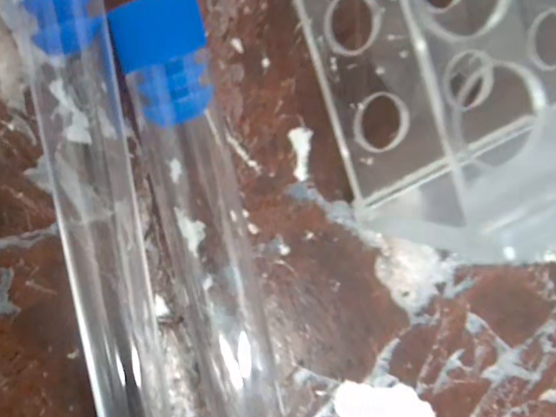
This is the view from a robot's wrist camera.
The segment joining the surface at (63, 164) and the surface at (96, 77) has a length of 1.6 cm.
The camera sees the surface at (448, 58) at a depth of 13.2 cm.
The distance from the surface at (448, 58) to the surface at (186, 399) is 8.4 cm.
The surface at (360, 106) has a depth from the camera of 12.6 cm.
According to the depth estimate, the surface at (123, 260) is 10.9 cm from the camera.
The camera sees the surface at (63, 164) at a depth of 10.1 cm.
